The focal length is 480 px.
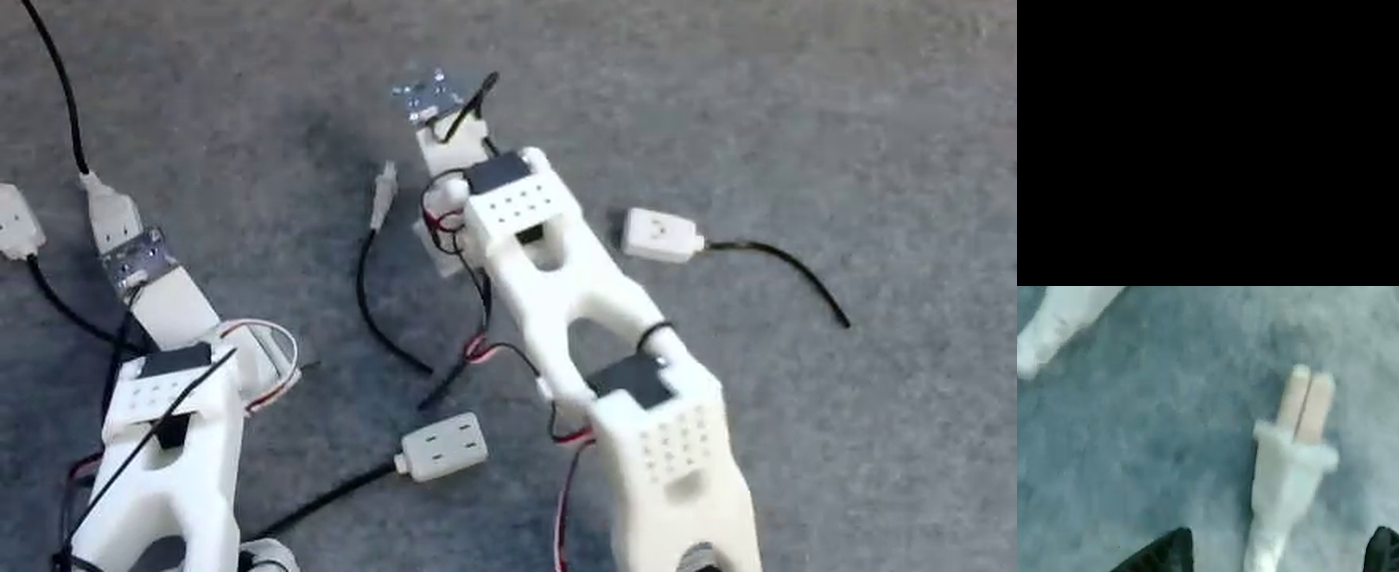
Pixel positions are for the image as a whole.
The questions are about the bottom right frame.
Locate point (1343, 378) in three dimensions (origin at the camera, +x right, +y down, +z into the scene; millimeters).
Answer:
(39, -14, 135)

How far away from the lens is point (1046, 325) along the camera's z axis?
5.10 inches

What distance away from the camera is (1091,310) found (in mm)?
131

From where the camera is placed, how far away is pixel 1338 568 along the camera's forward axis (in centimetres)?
13.9

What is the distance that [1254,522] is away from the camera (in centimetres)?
13.5

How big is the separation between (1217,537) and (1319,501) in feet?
0.10

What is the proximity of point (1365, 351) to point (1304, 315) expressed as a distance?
0.02 meters

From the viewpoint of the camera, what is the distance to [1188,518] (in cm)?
13.8

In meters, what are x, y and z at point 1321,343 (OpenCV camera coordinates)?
(0.032, -0.024, 0.135)

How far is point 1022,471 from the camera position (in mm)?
138

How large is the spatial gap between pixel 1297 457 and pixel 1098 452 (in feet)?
0.18

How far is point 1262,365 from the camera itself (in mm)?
135

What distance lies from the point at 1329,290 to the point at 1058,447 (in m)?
0.09

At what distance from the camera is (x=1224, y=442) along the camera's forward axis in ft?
0.45
